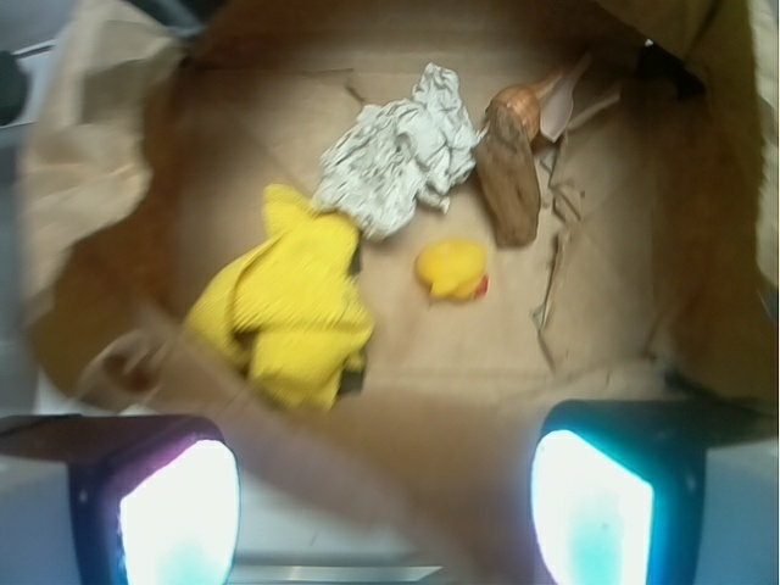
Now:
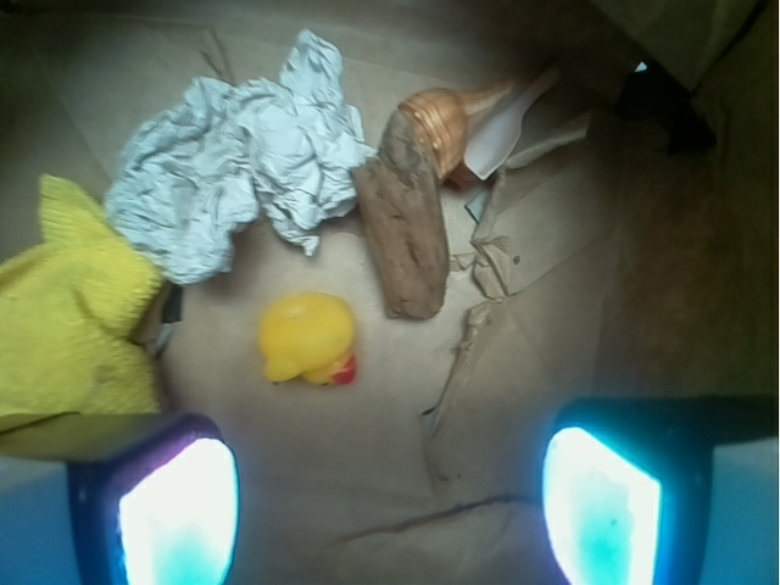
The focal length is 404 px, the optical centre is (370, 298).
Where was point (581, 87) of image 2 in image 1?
[609, 64]
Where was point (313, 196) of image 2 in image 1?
[446, 170]
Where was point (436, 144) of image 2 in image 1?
[524, 122]
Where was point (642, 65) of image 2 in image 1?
[649, 41]
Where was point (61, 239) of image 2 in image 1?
[287, 225]
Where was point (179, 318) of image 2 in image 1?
[361, 269]
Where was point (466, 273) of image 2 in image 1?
[549, 208]
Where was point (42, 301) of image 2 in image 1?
[297, 260]
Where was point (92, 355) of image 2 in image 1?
[339, 286]
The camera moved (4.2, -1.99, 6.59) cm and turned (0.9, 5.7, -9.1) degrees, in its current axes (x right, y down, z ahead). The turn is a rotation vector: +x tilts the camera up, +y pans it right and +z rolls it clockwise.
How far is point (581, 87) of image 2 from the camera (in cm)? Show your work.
Match in image 1: (609, 64)
Lens distortion: too large to triangulate
Depth ~ 13.9 cm
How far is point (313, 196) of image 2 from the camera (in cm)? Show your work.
Match in image 1: (446, 170)
Lens distortion: small
Corrected for the turn = (446, 170) rotated by (-0.9, -5.7, 9.1) degrees = (423, 189)
Parallax in x = 423 - 313 = 110 px
Pixels from centre = 423 - 370 = 53 px
Depth = (focal length * move right - pixels from centre * move ahead) / parallax = (404 * 4.2 - 53 * 6.59) / 110 = (1696.8 - 349.27) / 110 = 1347.53 / 110 = 12.3 cm
